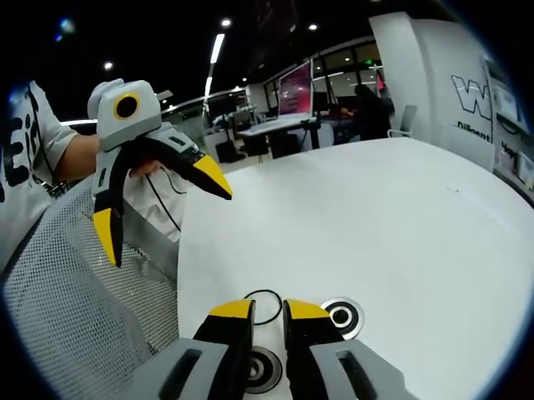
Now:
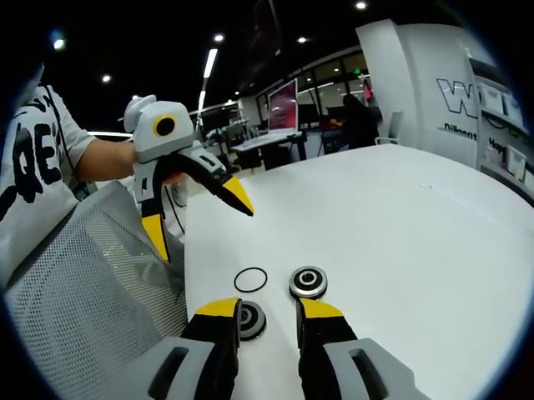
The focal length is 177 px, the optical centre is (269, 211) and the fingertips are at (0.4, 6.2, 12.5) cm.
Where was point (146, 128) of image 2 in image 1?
[106, 111]
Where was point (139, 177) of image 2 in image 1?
[100, 167]
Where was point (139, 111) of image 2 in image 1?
[102, 94]
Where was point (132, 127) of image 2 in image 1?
[95, 113]
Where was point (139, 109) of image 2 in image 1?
[103, 93]
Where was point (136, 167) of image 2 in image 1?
[99, 157]
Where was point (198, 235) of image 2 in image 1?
[193, 233]
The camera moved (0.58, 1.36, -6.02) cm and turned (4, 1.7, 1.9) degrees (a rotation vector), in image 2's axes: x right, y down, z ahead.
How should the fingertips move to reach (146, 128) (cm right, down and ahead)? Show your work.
Same point in image 1: (106, 111)
Lens distortion: too large to triangulate
Depth by eye ≈ 14.2 cm
Right of the camera ≈ -13.4 cm
Down from the camera ≈ -9.0 cm
From the fingertips = (right, down, depth) - fingertips = (-13.4, -9.0, 14.2) - (0.4, 6.2, 12.5) = (-13.8, -15.2, 1.7) cm
Between the fingers? no
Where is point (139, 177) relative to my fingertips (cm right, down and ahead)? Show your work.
Same point in image 1: (100, 167)
Lens distortion: too large to triangulate
Depth by eye ≈ 16.3 cm
Right of the camera ≈ -15.1 cm
Down from the camera ≈ -4.0 cm
From the fingertips = (right, down, depth) - fingertips = (-15.1, -4.0, 16.3) - (0.4, 6.2, 12.5) = (-15.5, -10.2, 3.8) cm
Between the fingers? no
